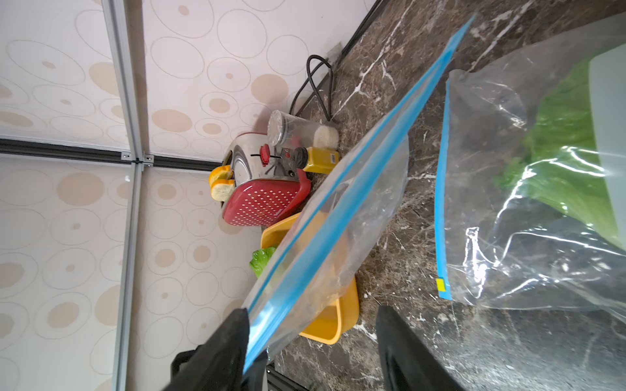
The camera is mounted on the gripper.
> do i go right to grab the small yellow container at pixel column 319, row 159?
Yes
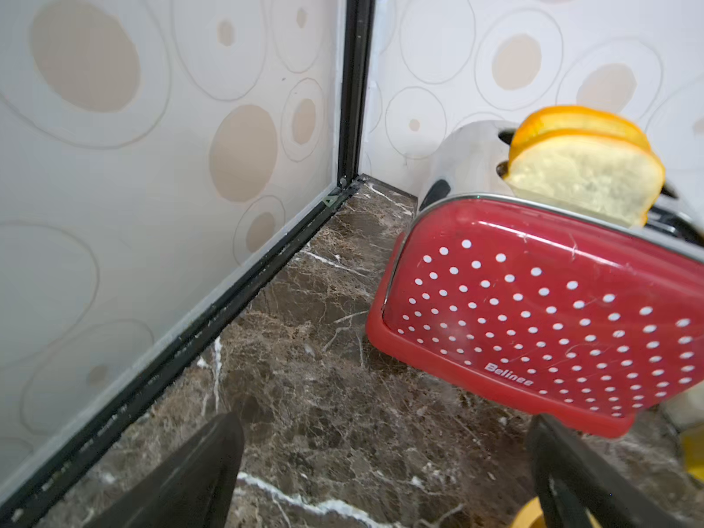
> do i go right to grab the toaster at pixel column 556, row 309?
Yes
